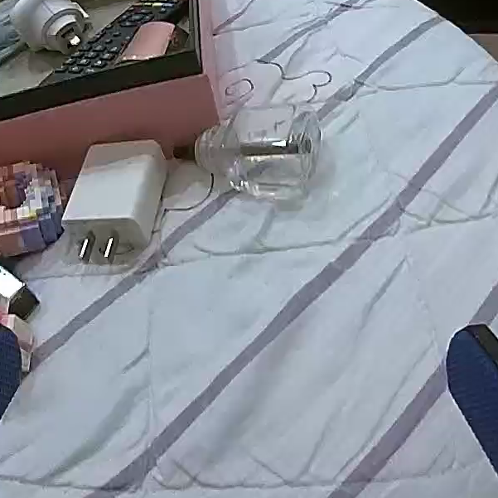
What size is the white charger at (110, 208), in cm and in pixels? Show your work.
True size ≈ 5.7 cm
Edge pixels: (99, 254), (128, 142)
Size in pixels = √((128 − 99)² + (254 − 142)²) = 116 px
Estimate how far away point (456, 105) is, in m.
0.25
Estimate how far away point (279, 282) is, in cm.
20.0
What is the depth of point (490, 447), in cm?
8.2
